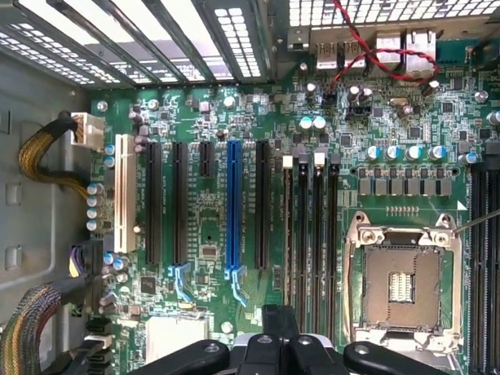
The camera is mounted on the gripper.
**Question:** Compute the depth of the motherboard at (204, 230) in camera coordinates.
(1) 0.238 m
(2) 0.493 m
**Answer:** 1

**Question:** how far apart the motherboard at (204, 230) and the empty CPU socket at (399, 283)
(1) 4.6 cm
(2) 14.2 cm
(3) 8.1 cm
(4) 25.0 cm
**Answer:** 2

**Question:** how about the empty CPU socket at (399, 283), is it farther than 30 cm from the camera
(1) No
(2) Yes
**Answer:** 1

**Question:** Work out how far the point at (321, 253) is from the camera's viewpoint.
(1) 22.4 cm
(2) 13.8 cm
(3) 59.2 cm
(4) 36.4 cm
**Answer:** 1

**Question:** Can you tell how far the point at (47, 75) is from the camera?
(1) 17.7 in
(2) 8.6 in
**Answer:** 2

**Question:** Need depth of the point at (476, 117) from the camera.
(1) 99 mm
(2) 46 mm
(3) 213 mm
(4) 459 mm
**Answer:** 3

